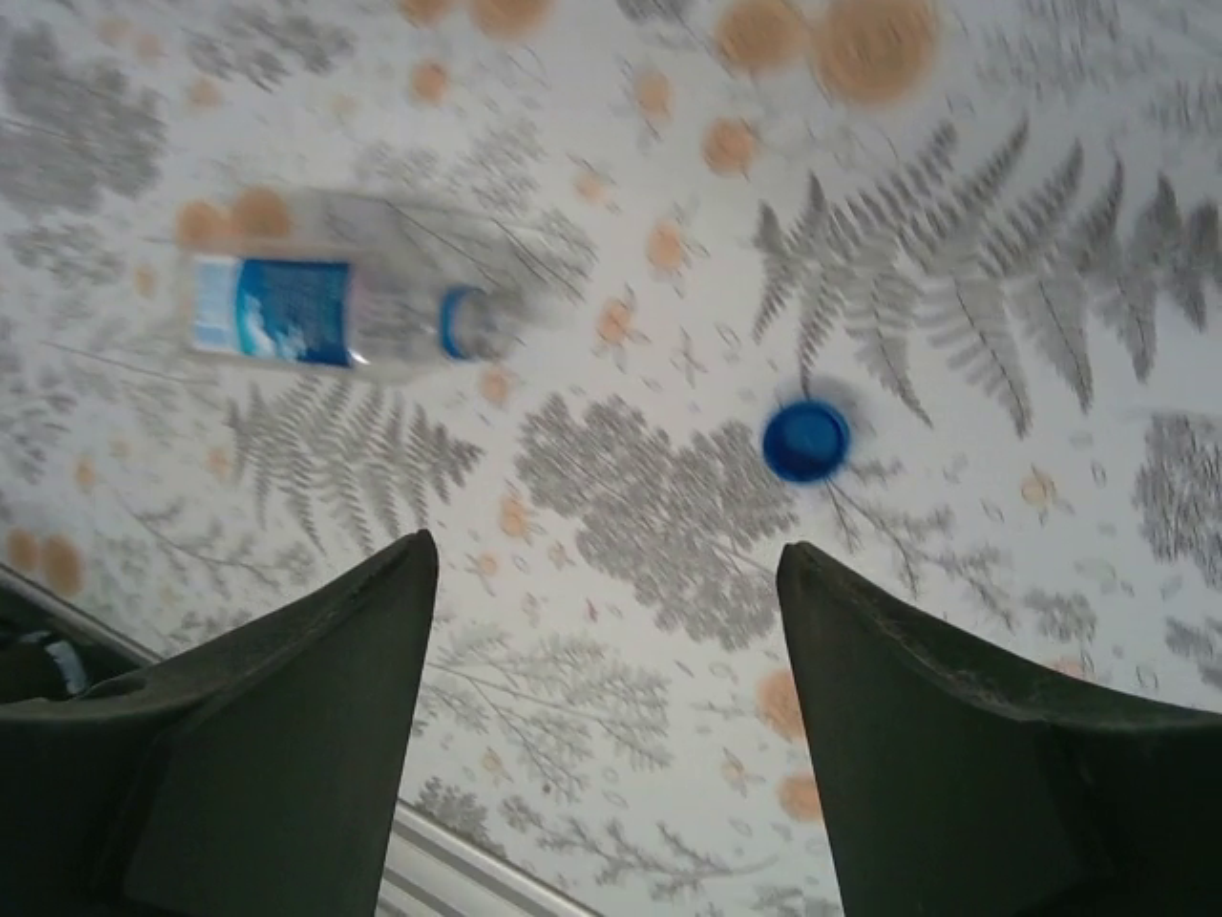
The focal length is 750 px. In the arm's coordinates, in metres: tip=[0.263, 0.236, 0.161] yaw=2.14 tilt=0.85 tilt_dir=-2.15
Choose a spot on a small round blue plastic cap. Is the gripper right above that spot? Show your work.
Small round blue plastic cap: pixel (806, 440)
Spot straight below the gripper: (770, 468)
Gap right in the image ~ 0.011 m
Gap up in the image ~ 0.010 m
Image right, in the arm's axes = (cos(yaw), sin(yaw)) = (cos(2.14), sin(2.14)) = (-0.539, 0.842)
Image up, in the arm's axes = (-sin(yaw), cos(yaw)) = (-0.842, -0.539)
Move = gap right * image right + gap up * image up = 0.011 * (-0.539, 0.842) + 0.010 * (-0.842, -0.539) = (-0.014, 0.004) m
New position = tip + move = (0.263, 0.236) + (-0.014, 0.004) = (0.249, 0.240) m
Distance to move = sqrt((-0.014)**2 + 0.004**2) = 0.015 m
Lined up (within 0.02 m)? 0.015 < 0.02, so yes
